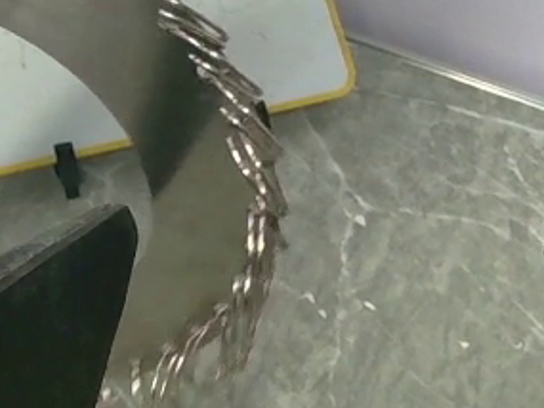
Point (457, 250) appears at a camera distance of 0.53 meters.
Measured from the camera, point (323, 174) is 0.59 meters away.
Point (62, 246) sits 0.13 meters from the camera.
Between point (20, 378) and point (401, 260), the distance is 0.44 meters.
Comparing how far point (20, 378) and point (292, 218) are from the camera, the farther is point (292, 218).
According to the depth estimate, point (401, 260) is 0.53 meters from the camera.
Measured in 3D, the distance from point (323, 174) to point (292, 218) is 0.05 meters.
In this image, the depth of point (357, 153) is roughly 0.60 meters.
